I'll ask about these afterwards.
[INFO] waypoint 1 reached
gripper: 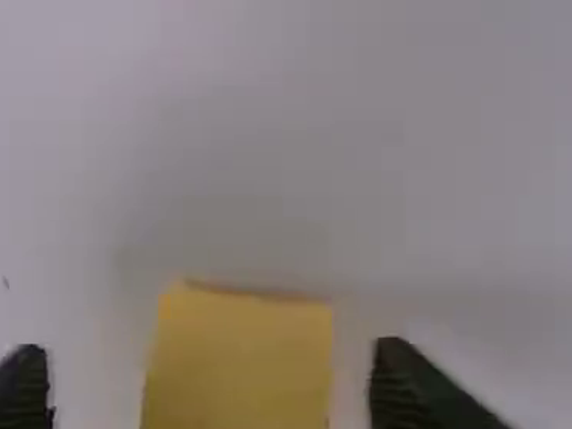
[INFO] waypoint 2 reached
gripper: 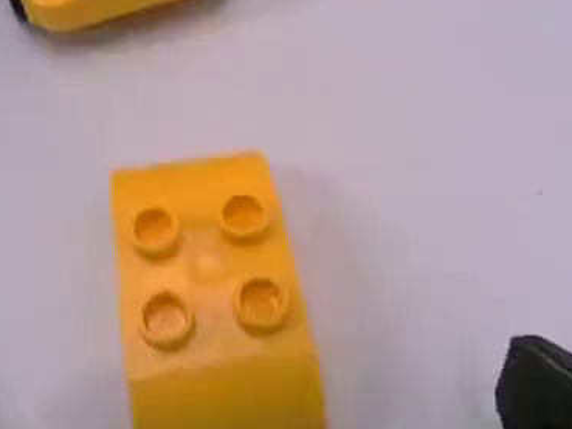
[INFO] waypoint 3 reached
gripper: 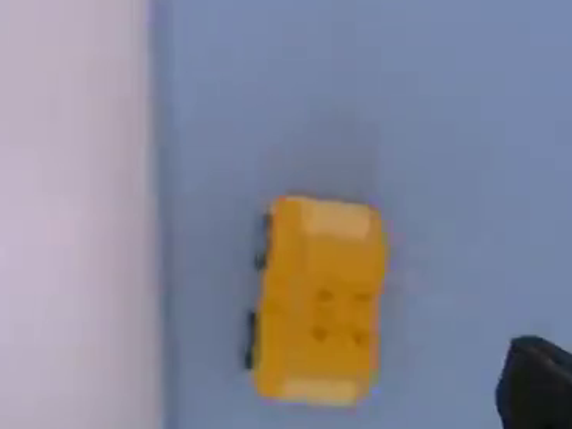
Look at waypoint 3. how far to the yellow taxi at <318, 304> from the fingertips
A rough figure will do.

18 centimetres away.

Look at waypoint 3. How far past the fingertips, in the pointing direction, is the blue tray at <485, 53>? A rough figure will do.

26 centimetres from the fingertips.

